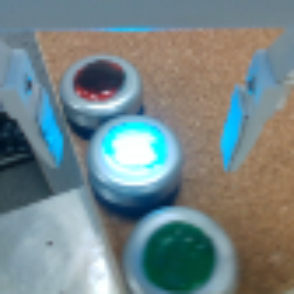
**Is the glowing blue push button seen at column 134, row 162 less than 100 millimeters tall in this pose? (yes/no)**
yes

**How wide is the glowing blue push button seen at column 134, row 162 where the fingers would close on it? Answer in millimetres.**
62

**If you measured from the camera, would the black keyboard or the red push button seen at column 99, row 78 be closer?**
red push button

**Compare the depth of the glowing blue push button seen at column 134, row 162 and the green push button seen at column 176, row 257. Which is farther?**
glowing blue push button

